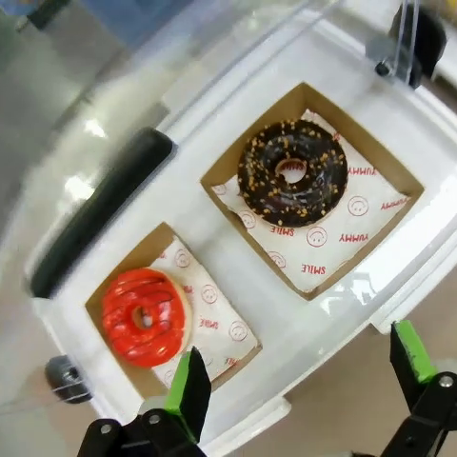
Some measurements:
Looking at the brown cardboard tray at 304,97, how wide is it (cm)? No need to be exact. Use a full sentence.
The brown cardboard tray at 304,97 is approximately 15 centimetres in width.
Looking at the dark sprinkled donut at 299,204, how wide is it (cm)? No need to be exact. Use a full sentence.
The dark sprinkled donut at 299,204 is approximately 9 centimetres in width.
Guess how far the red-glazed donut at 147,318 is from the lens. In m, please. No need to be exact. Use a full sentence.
The range from the camera to the red-glazed donut at 147,318 is 0.31 metres.
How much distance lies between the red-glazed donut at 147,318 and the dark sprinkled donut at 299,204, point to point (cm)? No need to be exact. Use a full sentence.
Measured in 3D, the distance from the red-glazed donut at 147,318 to the dark sprinkled donut at 299,204 is 18 centimetres.
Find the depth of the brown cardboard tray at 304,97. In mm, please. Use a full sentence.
The distance from the camera to the brown cardboard tray at 304,97 is 289 millimetres.
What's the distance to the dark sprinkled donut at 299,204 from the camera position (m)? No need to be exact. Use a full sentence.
The dark sprinkled donut at 299,204 is at a depth of 0.27 metres.
